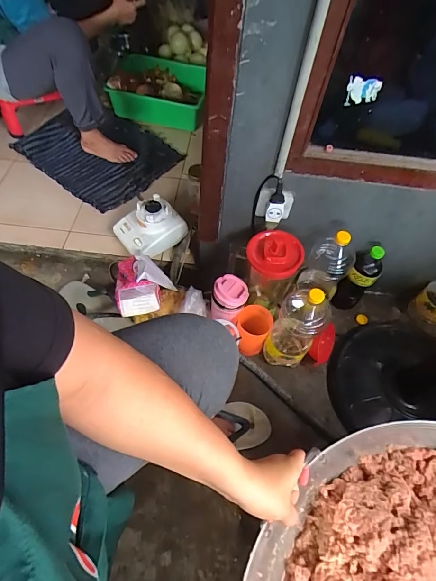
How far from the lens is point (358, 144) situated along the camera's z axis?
0.695 meters

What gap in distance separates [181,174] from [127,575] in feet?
3.483

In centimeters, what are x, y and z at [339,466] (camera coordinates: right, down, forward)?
(19.4, 28.1, 56.1)

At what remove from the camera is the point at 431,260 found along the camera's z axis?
0.903 meters

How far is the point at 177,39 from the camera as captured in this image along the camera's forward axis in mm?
1269

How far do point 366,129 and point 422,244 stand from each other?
1.143ft

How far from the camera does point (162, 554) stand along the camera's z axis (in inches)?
27.17

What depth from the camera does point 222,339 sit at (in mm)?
444

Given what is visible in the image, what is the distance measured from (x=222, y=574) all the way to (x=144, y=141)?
1212 millimetres

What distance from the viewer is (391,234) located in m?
0.843

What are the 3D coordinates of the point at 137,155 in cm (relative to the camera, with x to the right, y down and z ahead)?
(-26.9, -45.0, 116.9)

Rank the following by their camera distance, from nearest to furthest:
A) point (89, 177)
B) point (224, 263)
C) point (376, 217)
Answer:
point (376, 217) < point (224, 263) < point (89, 177)

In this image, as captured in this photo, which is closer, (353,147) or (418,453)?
(418,453)

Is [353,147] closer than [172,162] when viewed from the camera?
Yes

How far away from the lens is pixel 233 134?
0.663 metres

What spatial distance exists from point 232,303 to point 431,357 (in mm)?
509

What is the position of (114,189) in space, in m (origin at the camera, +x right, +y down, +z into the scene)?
(-0.330, -0.324, 1.125)

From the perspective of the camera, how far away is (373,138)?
2.251ft

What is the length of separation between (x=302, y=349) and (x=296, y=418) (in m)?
0.168

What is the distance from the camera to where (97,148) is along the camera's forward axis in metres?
1.164

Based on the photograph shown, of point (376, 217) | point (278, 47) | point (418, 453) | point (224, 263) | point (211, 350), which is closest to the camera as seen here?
point (211, 350)

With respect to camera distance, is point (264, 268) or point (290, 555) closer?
point (290, 555)

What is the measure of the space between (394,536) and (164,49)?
5.143ft
